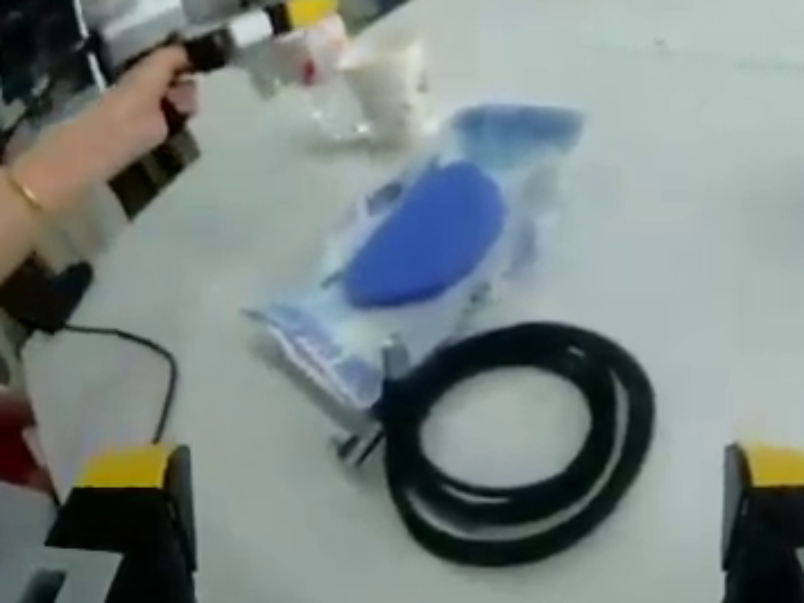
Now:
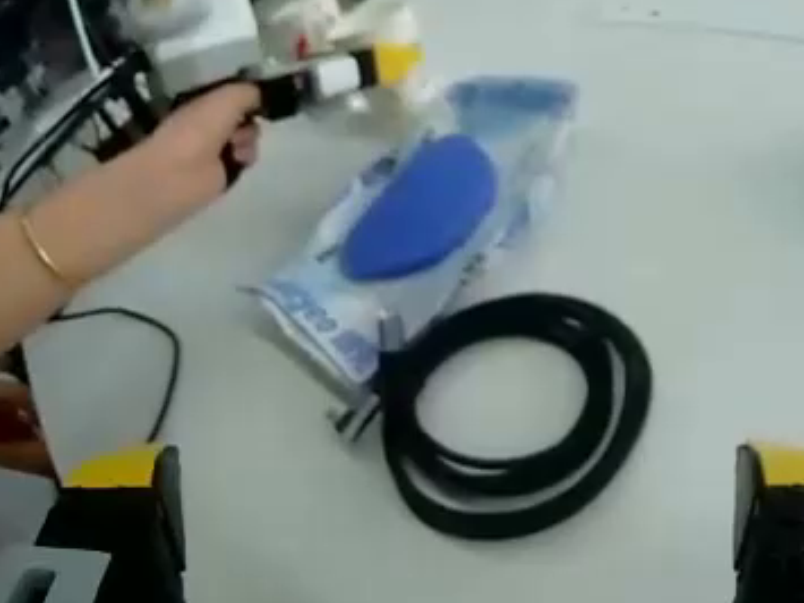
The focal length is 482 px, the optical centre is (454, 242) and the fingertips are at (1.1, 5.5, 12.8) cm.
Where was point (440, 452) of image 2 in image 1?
[443, 480]
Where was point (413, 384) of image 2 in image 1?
[417, 412]
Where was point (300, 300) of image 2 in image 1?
[303, 325]
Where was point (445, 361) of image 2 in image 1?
[449, 389]
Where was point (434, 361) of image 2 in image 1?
[438, 389]
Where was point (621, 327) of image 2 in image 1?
[625, 356]
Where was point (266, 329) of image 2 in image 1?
[269, 354]
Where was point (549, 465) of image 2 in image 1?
[552, 494]
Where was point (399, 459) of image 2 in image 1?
[402, 486]
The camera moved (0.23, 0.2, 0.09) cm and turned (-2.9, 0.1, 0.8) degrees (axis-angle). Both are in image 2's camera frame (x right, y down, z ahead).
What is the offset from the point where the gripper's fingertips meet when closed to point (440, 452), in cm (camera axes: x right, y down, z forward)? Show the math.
In image 1: (443, 480)
Lens distortion: too large to triangulate
Depth by eye ≈ 17.2 cm
Right of the camera ≈ -0.5 cm
Down from the camera ≈ 8.0 cm
From the fingertips = (right, down, depth) − fingertips = (-0.5, 8.0, 17.2) − (1.1, 5.5, 12.8) = (-1.6, 2.5, 4.4) cm
Between the fingers? no
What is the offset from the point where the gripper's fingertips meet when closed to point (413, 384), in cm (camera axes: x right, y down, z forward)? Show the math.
In image 1: (417, 412)
Lens distortion: small
Without the rotation = (417, 412) rotated by (2.9, -0.1, -0.8) degrees = (419, 386)
Shift in x = 419 − 413 = 6 px, too small to triangulate
Depth by eye ≈ 19.9 cm
Right of the camera ≈ -1.7 cm
Down from the camera ≈ 6.1 cm
From the fingertips = (right, down, depth) − fingertips = (-1.7, 6.1, 19.9) − (1.1, 5.5, 12.8) = (-2.8, 0.6, 7.1) cm
Between the fingers? no
